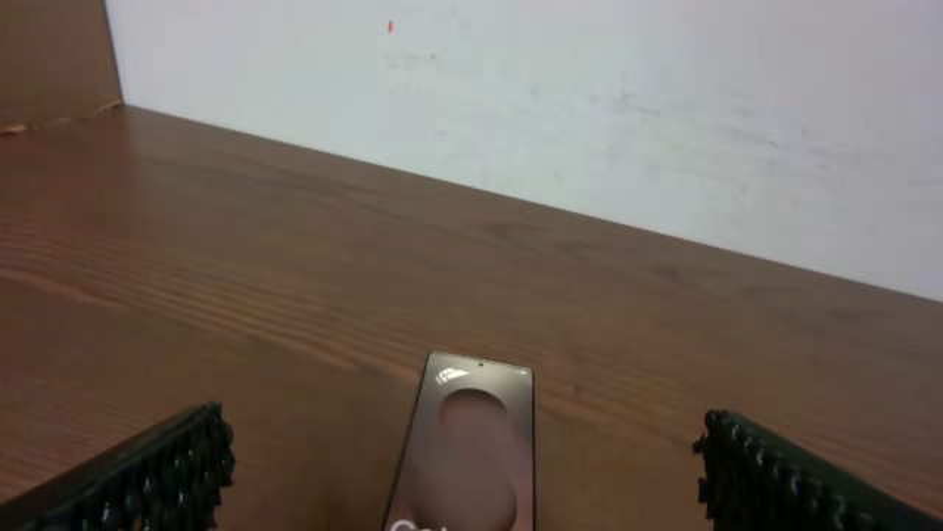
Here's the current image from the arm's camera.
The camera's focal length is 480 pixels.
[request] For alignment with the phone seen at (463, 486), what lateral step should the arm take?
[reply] left: 0.6 centimetres
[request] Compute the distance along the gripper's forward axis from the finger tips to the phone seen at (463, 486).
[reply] 11.1 centimetres
